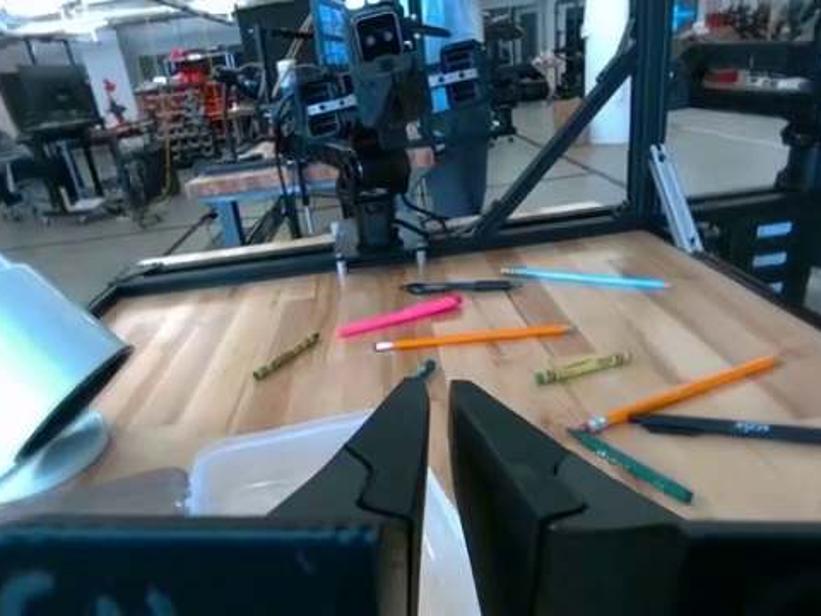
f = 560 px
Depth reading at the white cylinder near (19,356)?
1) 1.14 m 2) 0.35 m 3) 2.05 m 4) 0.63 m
2
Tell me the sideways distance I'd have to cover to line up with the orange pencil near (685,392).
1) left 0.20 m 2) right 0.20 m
2
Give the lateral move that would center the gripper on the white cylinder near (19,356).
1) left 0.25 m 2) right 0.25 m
1
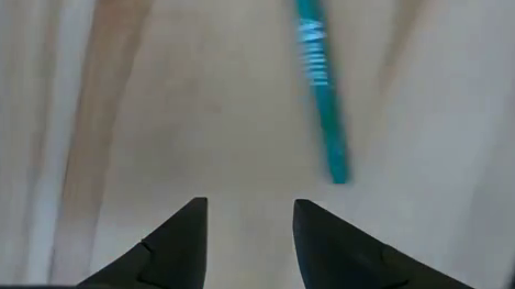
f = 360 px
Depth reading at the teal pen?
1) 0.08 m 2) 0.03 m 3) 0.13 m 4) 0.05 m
3
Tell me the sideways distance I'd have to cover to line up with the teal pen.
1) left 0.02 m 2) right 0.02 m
2
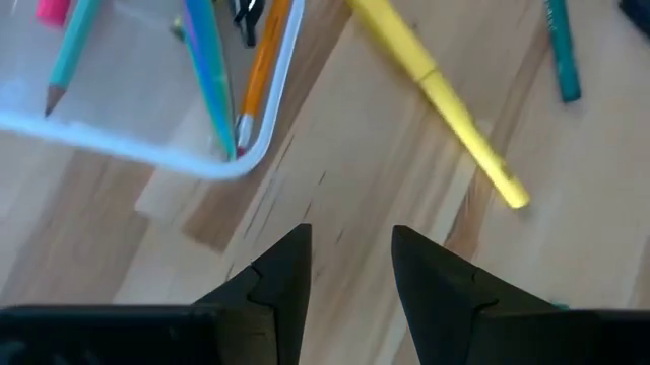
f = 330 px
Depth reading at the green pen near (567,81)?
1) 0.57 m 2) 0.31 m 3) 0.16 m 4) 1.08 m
3
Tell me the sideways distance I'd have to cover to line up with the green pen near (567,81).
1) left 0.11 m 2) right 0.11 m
2
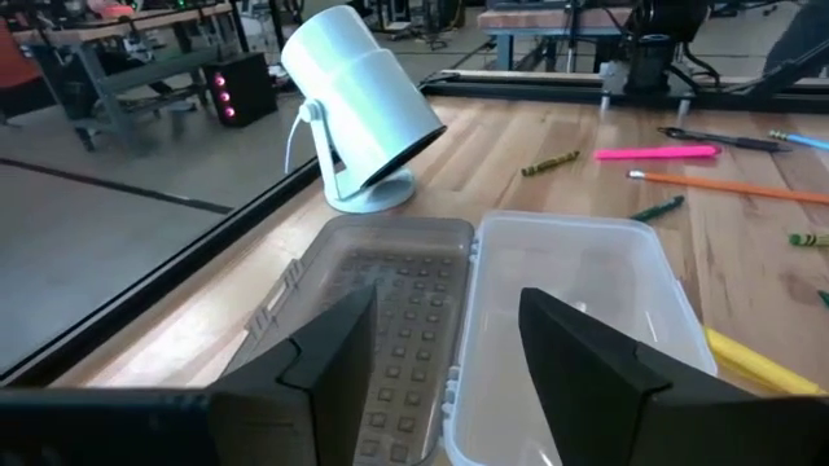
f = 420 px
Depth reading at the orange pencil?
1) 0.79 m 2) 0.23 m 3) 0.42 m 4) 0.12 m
3
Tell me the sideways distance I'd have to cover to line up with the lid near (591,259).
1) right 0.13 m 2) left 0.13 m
1
